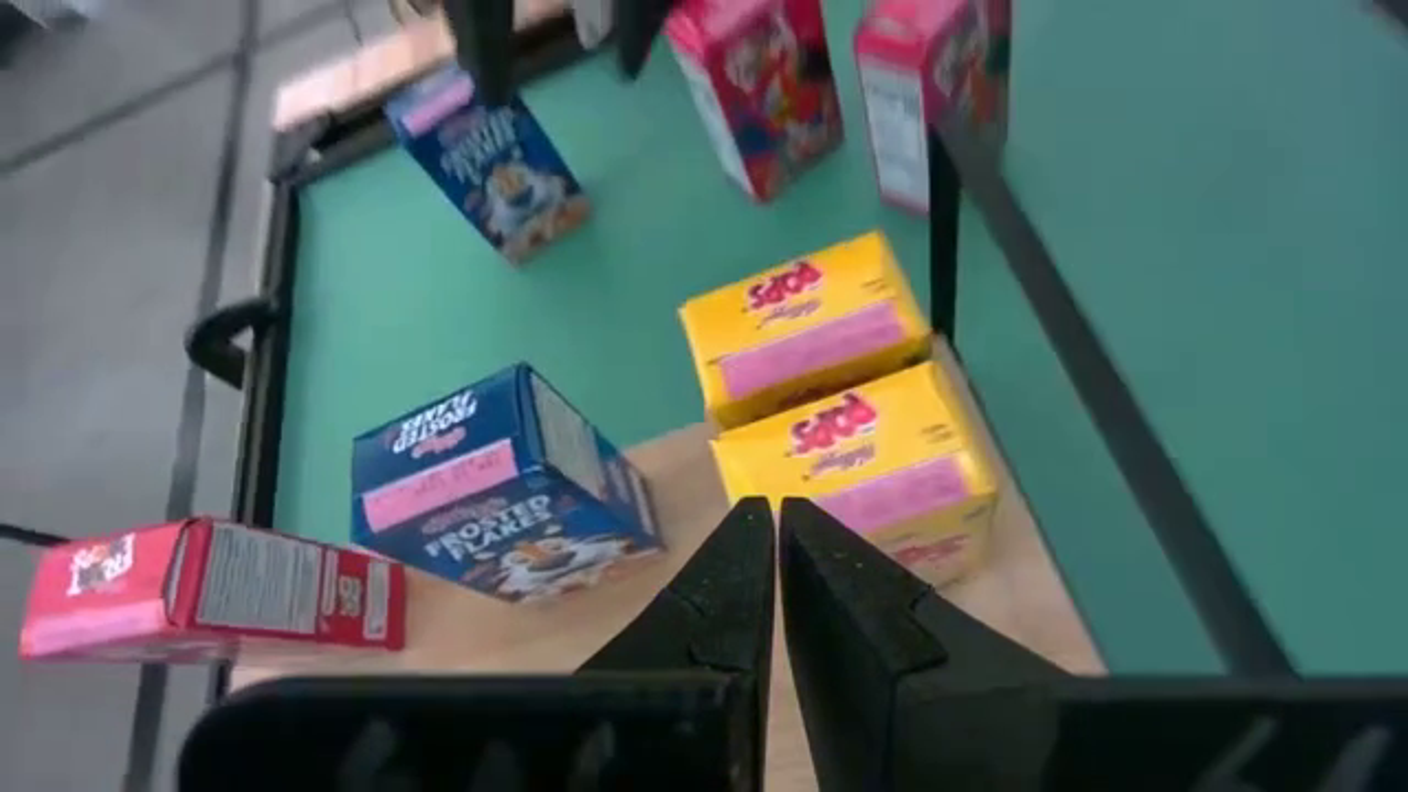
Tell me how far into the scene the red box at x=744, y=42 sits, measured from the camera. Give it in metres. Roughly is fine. ~0.37 metres.
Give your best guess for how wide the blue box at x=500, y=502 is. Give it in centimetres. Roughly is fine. ~10 centimetres.
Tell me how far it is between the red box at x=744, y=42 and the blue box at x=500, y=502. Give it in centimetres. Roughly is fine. ~27 centimetres.
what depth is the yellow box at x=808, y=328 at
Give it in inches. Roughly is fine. ~8 inches.
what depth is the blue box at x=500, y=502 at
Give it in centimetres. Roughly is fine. ~24 centimetres.
